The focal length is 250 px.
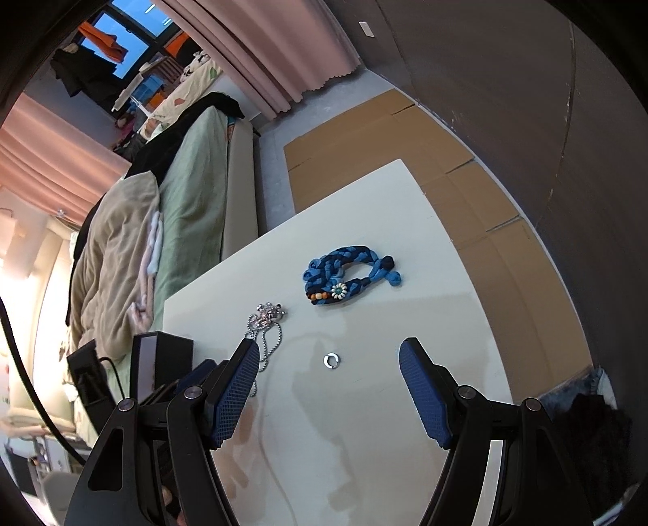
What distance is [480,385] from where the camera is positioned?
139 millimetres

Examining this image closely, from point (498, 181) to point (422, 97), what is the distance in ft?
1.672

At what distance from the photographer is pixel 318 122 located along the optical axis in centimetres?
114.9

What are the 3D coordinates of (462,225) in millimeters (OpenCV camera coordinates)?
(383, -152, 624)

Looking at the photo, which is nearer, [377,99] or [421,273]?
[421,273]

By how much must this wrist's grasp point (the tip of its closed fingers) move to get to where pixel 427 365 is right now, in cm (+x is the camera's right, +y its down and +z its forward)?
(3.8, -0.2, -4.0)

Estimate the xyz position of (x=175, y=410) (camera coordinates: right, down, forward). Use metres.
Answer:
(-0.049, 0.042, 0.061)

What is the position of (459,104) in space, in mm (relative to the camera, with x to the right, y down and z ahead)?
(413, -543, 555)

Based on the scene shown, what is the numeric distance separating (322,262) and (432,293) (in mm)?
98

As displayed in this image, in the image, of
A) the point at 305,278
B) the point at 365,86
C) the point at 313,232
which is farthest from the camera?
the point at 365,86

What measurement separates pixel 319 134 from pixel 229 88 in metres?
0.709

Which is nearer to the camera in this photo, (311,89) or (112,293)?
(112,293)

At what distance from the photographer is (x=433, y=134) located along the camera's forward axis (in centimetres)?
77.3

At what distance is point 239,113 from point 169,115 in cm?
58.3

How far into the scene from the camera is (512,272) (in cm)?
51.5

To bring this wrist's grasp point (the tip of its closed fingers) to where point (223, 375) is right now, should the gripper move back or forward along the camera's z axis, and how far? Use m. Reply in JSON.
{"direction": "back", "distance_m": 0.045}

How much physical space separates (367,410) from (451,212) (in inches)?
25.77

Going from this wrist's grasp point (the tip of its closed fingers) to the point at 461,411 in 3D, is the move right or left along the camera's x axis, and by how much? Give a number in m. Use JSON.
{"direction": "right", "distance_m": 0.044}

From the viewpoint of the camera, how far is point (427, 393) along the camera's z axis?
0.261 feet

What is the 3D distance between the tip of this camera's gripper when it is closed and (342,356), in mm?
81

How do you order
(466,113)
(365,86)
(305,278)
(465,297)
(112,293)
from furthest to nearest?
(365,86) > (466,113) > (112,293) > (305,278) > (465,297)

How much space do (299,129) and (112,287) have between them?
1.210 m

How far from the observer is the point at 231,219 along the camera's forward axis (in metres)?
0.737

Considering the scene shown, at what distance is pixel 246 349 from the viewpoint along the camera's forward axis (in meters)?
0.103

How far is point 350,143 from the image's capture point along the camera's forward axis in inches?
37.96

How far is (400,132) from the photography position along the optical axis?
33.61 inches

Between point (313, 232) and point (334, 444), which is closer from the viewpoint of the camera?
point (334, 444)
